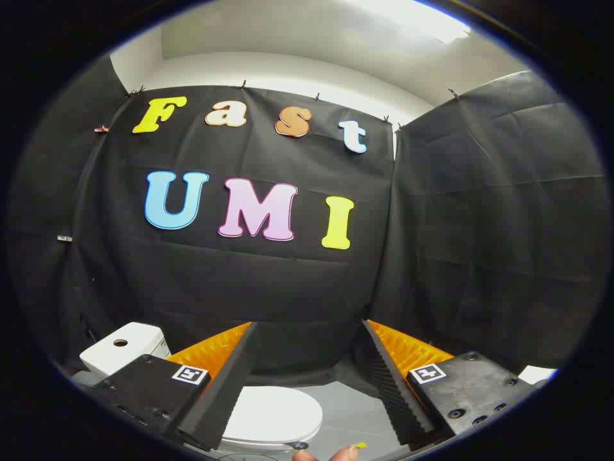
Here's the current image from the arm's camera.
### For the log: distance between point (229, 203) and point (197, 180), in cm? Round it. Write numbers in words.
twenty centimetres

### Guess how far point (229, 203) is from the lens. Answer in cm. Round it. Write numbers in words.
ninety centimetres

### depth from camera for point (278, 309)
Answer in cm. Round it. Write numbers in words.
ninety-two centimetres

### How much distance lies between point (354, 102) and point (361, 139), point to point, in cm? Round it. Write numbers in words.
forty-four centimetres

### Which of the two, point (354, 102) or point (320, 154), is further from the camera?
point (354, 102)

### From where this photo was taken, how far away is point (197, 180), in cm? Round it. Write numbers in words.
eighty-five centimetres

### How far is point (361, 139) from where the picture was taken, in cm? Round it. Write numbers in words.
one hundred twenty-two centimetres

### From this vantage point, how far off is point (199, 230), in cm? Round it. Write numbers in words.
eighty-three centimetres

